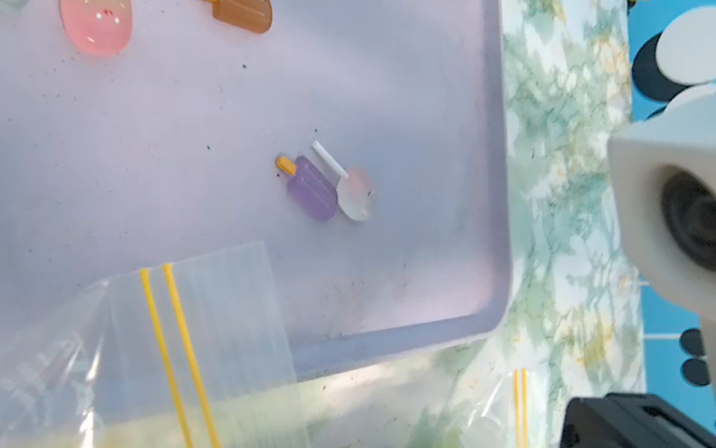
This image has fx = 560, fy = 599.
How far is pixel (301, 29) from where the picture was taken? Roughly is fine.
233 millimetres
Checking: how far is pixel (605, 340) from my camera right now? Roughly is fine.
546 millimetres
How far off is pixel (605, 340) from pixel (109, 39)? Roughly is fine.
508 millimetres
